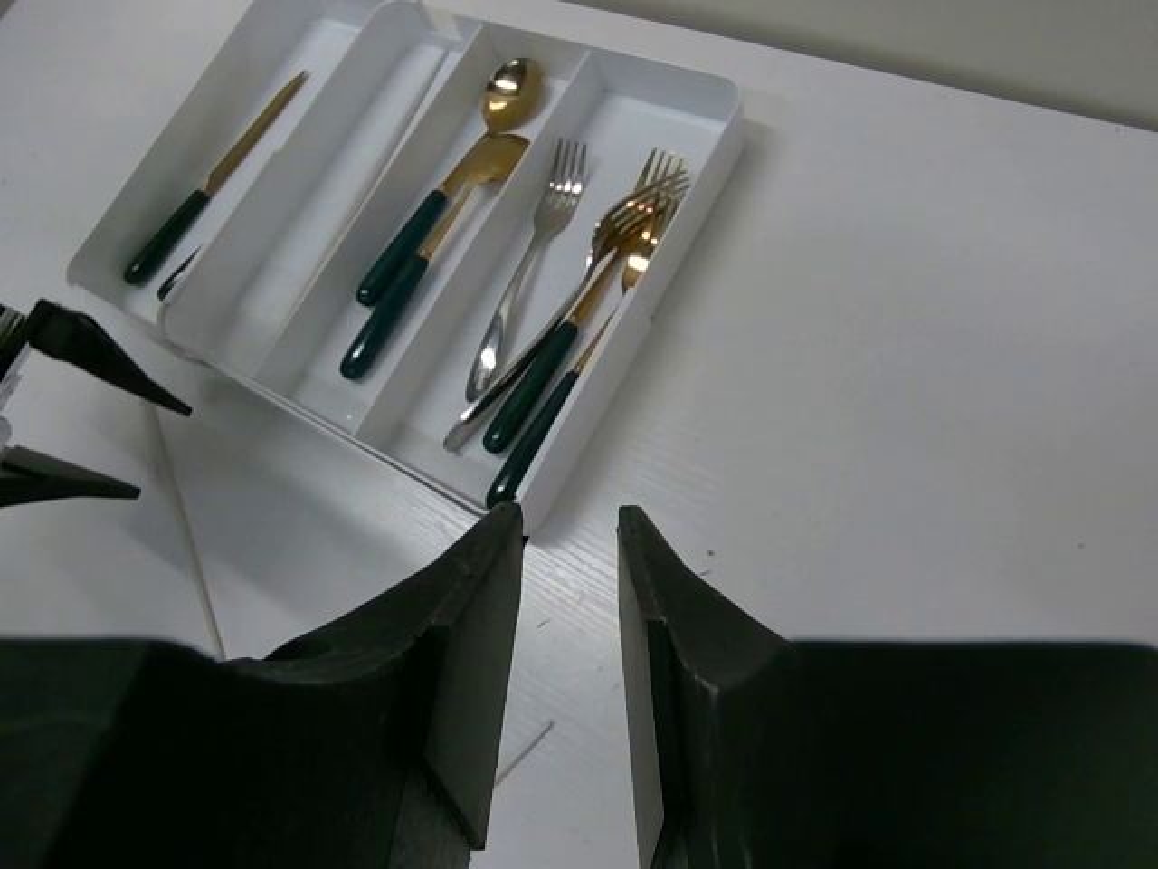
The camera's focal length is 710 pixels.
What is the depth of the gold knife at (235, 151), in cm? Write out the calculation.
Physical span ~ 18.9 cm
Endpoints: (130, 283), (295, 76)
Span in pixels = sqrt((295 - 130)**2 + (283 - 76)**2) = 265 px
Distance from the camera = focal length * physical span / span in pixels = 710 * 18.9 / 265 = 50.6 cm
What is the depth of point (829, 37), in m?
0.401
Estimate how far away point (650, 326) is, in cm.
38.0
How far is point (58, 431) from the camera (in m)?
0.475
